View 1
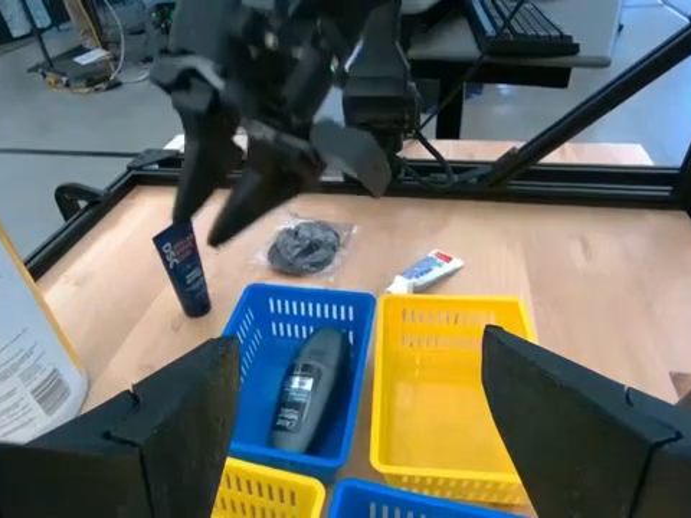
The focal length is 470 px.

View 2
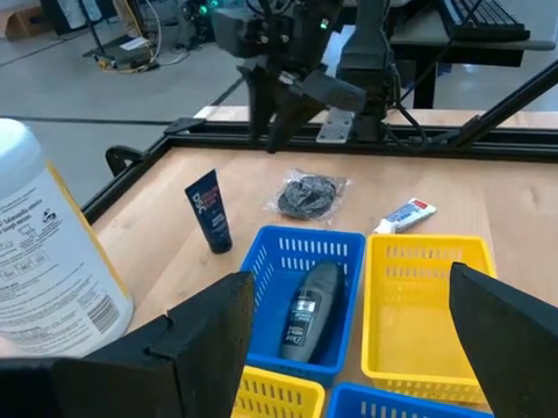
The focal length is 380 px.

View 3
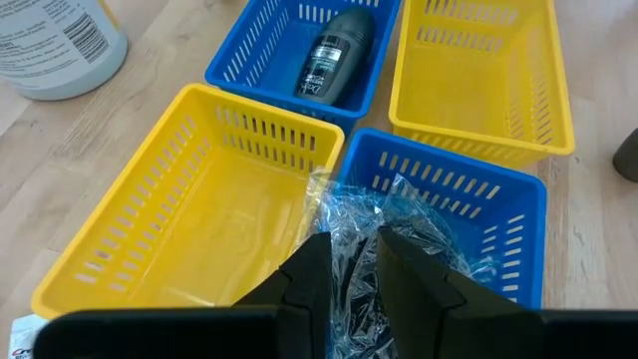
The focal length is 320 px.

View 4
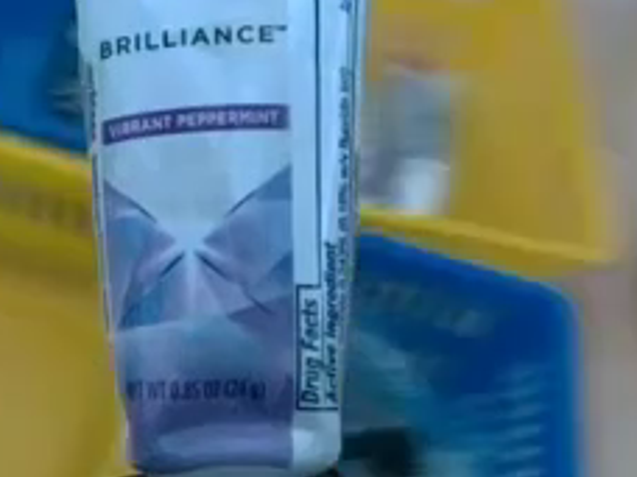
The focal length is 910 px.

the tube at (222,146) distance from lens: 0.09 m
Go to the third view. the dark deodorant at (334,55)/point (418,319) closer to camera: Point (418,319)
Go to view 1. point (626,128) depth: 2.47 m
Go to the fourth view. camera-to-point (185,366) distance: 0.09 m
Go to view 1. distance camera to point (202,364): 0.08 m
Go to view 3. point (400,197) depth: 0.18 m
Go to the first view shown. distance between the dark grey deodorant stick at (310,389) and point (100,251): 0.36 m
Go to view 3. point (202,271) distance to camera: 0.21 m
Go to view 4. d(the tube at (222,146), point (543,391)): 0.21 m
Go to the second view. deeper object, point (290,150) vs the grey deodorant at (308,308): Point (290,150)
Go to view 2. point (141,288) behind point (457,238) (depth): 0.10 m
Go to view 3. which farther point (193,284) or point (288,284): Point (193,284)
